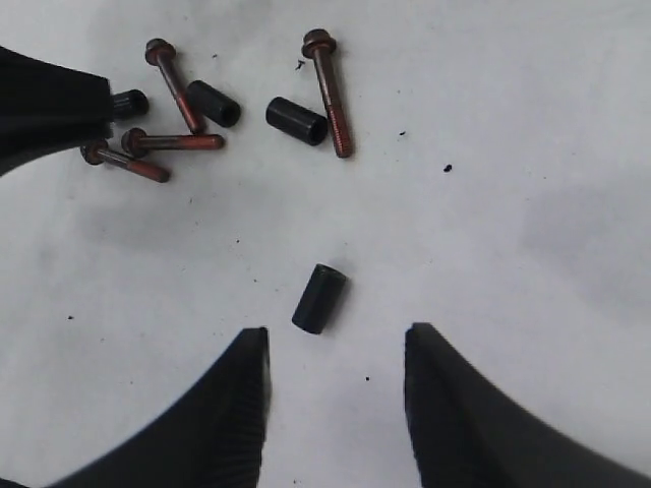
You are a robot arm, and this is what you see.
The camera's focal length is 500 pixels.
depth order the surface at (165, 321) vs the surface at (500, 171) - farther ... the surface at (165, 321)
viewer distance to the lone sleeve at (318, 299) ... 10.3 in
the surface at (131, 187) depth estimate ... 13.8 in
foreground pick, the surface at (616, 325) vs the surface at (305, 459) ... the surface at (616, 325)
the surface at (118, 208) distance from lens ... 13.9 in
distance from camera to the surface at (287, 464) ... 10.7 in
